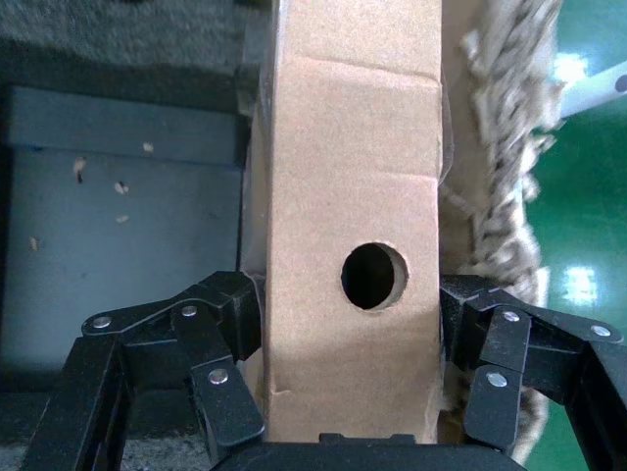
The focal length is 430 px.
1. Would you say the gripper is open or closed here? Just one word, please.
Closed
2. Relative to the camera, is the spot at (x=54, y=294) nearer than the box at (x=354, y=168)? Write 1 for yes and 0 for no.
0
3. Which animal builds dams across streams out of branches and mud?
The beaver
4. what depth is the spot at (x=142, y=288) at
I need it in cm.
approx. 34.5cm
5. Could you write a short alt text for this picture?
A black robotic gripper holds a brown cardboard box with a round hole in it.
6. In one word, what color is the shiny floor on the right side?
Green
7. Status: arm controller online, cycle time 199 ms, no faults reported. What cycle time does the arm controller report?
The arm controller reports a cycle time of 199 ms.
